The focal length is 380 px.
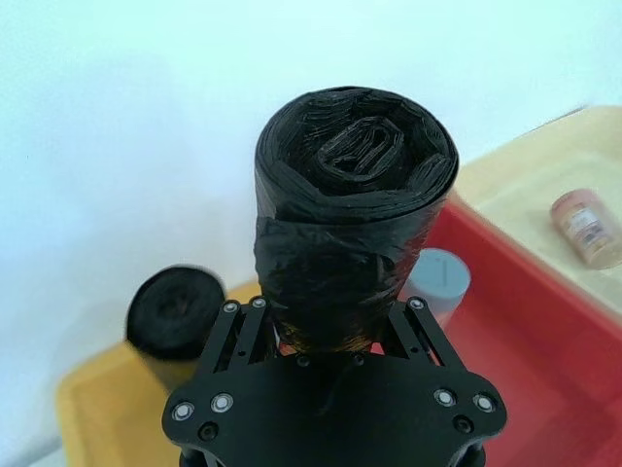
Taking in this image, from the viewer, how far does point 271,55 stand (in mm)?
206

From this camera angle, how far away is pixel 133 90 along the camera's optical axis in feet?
0.576

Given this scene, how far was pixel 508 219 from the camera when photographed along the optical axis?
0.496m

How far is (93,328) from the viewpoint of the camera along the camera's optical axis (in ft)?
0.825

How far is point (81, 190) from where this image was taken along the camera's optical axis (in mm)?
190

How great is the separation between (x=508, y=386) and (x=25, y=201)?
36.7cm

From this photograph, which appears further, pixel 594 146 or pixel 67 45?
pixel 594 146

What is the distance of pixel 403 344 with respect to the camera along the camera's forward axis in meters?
0.132

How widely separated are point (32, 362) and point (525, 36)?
47.1cm

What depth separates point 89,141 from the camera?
17.9cm

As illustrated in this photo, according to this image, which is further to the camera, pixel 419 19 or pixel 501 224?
pixel 501 224

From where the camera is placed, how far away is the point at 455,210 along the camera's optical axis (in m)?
0.381

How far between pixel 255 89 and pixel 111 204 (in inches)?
3.94

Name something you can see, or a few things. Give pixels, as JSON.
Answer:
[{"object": "garbage bag", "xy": [355, 195]}]

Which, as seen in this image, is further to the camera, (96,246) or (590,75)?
(590,75)

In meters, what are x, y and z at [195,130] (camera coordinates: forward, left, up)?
(0.205, 0.061, 0.056)

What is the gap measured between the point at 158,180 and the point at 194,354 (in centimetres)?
10.0

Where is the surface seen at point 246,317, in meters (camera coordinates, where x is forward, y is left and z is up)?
(0.145, 0.024, -0.031)
